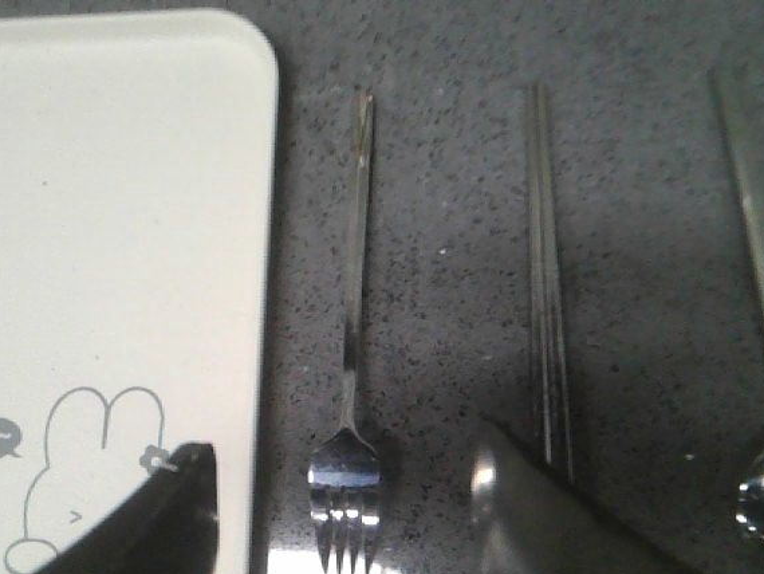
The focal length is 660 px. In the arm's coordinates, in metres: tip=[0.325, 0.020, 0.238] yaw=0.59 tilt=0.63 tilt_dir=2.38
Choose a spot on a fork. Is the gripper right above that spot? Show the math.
Fork: pixel (345, 476)
Going straight down, the gripper lands at: (408, 480)
Error right in the picture ≈ -0.021 m
Error up in the picture ≈ 0.001 m
Picture right, in the arm's axes = (cos(yaw), sin(yaw)) = (cos(0.59), sin(0.59)) = (0.831, 0.556)
Picture up, in the arm's axes = (-sin(yaw), cos(yaw)) = (-0.556, 0.831)
Move = error right * picture right + error up * picture up = -0.021 * (0.831, 0.556) + 0.001 * (-0.556, 0.831) = (-0.018, -0.011) m
Goal = tip + move = (0.325, 0.020) + (-0.018, -0.011) = (0.307, 0.009) m
Distance to move = sqrt((-0.018)^2 + (-0.011)^2) = 0.021 m
Lined up (within 0.02 m)? 0.021 >= 0.02, so no
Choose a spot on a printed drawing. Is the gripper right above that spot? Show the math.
Printed drawing: pixel (103, 445)
Going straight down, the gripper lands at: (408, 480)
Error right in the picture ≈ -0.115 m
Error up in the picture ≈ 0.015 m
Picture right, in the arm's axes = (cos(yaw), sin(yaw)) = (cos(0.59), sin(0.59)) = (0.831, 0.556)
Picture up, in the arm's axes = (-sin(yaw), cos(yaw)) = (-0.556, 0.831)
Move = error right * picture right + error up * picture up = -0.115 * (0.831, 0.556) + 0.015 * (-0.556, 0.831) = (-0.104, -0.051) m
Goal = tip + move = (0.325, 0.020) + (-0.104, -0.051) = (0.221, -0.031) m
Distance to move = sqrt((-0.104)^2 + (-0.051)^2) = 0.116 m
Lined up (within 0.02 m)? 0.116 >= 0.02, so no
